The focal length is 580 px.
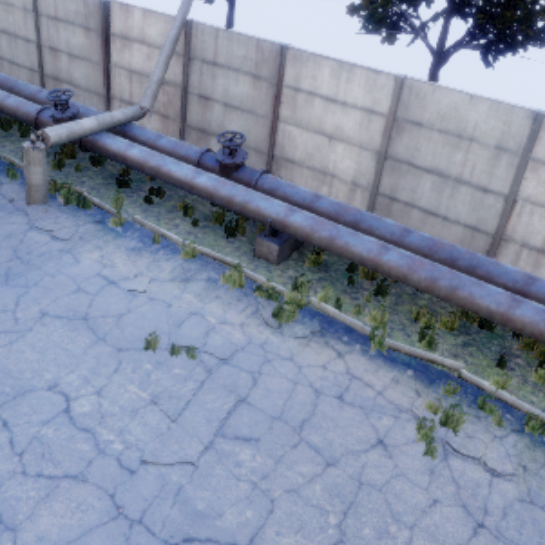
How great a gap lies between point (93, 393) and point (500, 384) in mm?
6416

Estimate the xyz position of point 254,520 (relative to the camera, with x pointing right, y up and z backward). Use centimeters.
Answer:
(-22, -297, -758)

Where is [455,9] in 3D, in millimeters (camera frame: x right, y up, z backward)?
(4869, 7012, -14631)

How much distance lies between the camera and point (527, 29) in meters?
15.3

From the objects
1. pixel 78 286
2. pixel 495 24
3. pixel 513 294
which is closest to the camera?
pixel 513 294

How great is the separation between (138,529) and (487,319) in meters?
6.47

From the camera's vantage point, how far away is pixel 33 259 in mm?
11293

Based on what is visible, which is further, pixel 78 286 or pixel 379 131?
pixel 379 131

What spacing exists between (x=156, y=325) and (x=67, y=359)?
1.57 metres

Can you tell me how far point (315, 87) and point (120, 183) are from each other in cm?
527

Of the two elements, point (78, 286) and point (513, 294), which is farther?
point (78, 286)

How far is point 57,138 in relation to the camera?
12.3m

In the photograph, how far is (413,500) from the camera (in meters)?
8.10

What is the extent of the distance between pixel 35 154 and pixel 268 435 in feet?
25.5

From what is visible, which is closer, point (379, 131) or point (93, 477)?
point (93, 477)

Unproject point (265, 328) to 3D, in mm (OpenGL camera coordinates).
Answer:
(-131, -932, -10523)

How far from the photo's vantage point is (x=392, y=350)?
413 inches

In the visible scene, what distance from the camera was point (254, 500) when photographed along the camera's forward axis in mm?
7795

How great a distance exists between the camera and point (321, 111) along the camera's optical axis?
43.7ft

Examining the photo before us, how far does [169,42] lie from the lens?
14.0m

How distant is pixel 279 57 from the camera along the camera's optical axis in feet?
43.6

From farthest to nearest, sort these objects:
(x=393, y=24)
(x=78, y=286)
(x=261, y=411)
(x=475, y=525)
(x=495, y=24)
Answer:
(x=393, y=24)
(x=495, y=24)
(x=78, y=286)
(x=261, y=411)
(x=475, y=525)

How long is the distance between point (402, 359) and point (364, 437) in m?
1.96
